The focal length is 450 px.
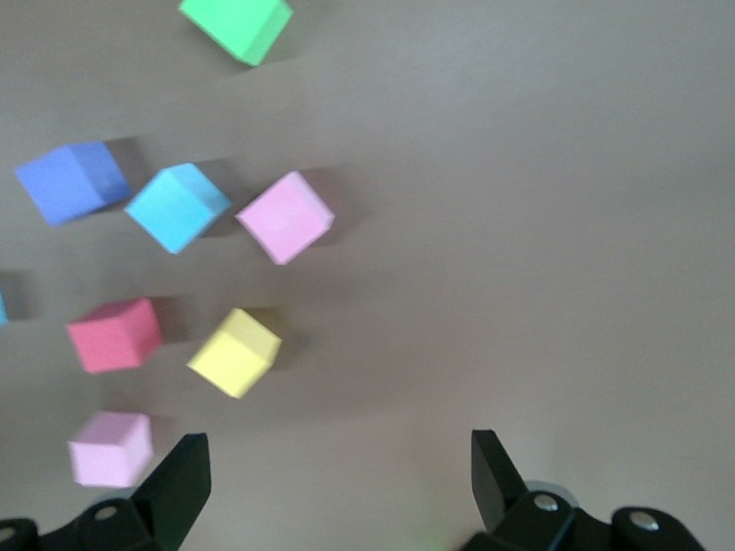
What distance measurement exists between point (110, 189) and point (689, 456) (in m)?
0.776

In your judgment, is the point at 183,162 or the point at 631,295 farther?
the point at 631,295

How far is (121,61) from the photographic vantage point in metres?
0.434

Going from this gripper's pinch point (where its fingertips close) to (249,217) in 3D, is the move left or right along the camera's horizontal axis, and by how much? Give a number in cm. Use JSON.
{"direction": "left", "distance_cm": 10.5}

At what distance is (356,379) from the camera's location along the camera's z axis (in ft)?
1.814

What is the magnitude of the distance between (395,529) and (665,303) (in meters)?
0.471

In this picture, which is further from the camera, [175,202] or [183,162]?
[183,162]

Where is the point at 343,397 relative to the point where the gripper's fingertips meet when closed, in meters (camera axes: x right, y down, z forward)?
(-0.022, 0.093, 0.399)

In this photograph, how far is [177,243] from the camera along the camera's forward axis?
0.434 metres

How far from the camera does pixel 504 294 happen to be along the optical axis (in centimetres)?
51.3

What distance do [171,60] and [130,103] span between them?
0.206 feet

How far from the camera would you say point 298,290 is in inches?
20.27

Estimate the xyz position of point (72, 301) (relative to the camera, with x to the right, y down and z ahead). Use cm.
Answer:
(-35.1, 2.8, 51.9)

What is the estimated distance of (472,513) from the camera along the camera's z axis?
625 millimetres

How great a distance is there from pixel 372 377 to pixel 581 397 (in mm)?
267

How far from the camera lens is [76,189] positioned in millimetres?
417

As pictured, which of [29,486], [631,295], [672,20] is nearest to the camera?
[672,20]

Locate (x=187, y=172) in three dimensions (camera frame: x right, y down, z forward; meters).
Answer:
(-0.182, -0.104, 0.441)

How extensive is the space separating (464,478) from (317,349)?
0.276m

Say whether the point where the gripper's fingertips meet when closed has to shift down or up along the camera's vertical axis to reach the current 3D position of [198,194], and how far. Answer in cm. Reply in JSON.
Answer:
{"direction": "up", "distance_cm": 14.0}

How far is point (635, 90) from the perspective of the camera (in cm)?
43.9

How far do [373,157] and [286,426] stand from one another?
35.8cm

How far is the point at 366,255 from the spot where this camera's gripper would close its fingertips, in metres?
0.346

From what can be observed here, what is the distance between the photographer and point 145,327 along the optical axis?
0.502 metres

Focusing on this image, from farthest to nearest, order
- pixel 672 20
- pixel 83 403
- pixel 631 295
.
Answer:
pixel 83 403, pixel 631 295, pixel 672 20

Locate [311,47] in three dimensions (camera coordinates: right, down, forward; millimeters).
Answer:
(-57, -223, 429)

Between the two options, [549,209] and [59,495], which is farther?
[59,495]
